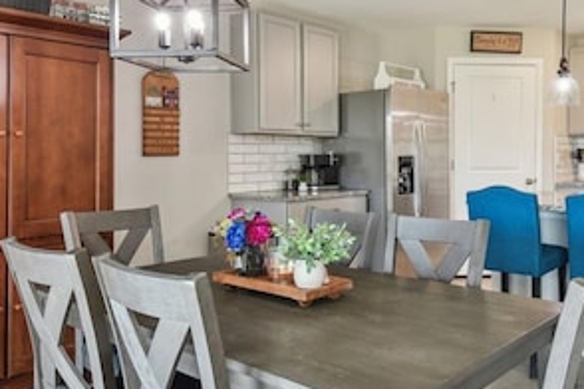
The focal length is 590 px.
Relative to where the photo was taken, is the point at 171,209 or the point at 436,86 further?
the point at 436,86

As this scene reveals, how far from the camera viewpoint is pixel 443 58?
5.25 m

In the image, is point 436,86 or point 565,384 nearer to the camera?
point 565,384

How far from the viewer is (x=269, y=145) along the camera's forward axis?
489 centimetres

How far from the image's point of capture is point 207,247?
4415mm

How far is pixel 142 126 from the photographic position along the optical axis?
3931mm

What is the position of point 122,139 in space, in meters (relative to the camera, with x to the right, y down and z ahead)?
(-1.05, -0.35, 3.82)

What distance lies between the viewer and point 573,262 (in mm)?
2888

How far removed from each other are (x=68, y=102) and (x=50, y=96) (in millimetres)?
90

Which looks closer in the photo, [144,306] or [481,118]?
[144,306]

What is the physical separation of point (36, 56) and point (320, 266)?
1917 millimetres

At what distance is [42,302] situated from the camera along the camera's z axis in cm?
180

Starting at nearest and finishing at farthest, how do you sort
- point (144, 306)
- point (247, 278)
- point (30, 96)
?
1. point (144, 306)
2. point (247, 278)
3. point (30, 96)

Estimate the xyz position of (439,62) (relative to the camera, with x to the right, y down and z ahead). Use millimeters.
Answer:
(1371, -1218, 5249)

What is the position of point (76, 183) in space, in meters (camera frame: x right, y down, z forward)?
(-1.08, -0.07, 3.13)

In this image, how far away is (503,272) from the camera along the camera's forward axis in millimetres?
3211

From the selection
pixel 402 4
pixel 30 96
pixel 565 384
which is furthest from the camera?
pixel 402 4

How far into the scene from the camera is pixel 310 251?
1.86 meters

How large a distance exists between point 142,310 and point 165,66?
3.75ft

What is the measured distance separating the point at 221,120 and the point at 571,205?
2.60m

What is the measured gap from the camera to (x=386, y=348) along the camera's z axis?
1.44 meters

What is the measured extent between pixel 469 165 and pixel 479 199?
218 centimetres

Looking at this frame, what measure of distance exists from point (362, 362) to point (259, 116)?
10.6 ft
